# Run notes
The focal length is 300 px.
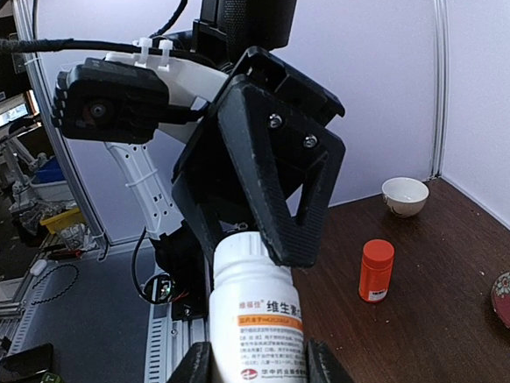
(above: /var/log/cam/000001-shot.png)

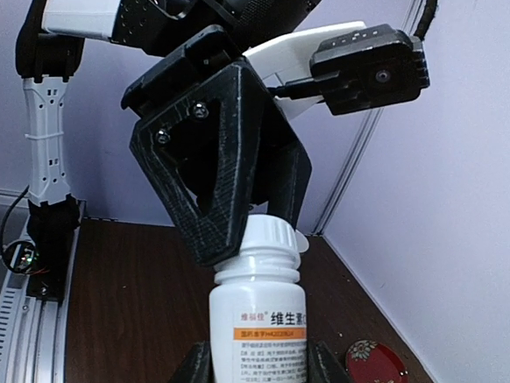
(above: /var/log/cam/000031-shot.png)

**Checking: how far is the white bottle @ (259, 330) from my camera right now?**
7.9 centimetres

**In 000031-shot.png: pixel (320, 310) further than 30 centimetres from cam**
yes

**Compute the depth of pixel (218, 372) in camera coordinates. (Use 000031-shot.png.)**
7.6 centimetres

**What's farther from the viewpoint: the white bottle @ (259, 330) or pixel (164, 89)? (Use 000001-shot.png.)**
pixel (164, 89)

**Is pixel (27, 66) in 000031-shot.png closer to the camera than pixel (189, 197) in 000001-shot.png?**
no

